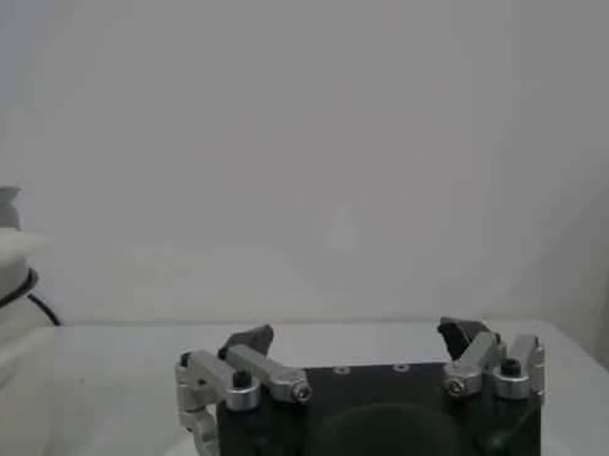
Roughly how far is the point at (333,161) from the point at (546,253) in the actual scene in centimeters? 31.4
Roughly how far is the point at (45,302) from the point at (264,47) in the actual scene in centimeters? 48.1
Roughly how far is the point at (603,34) from the point at (68,105) in the actual scene in centimeters? 66.8
The point at (264,47) is less than 100 cm from camera, true? Yep.
How far does the camera sit from the point at (330,67) in centimeters? 50.6
Between the point at (546,253) and the point at (603,34), what's closest to the camera? point at (603,34)
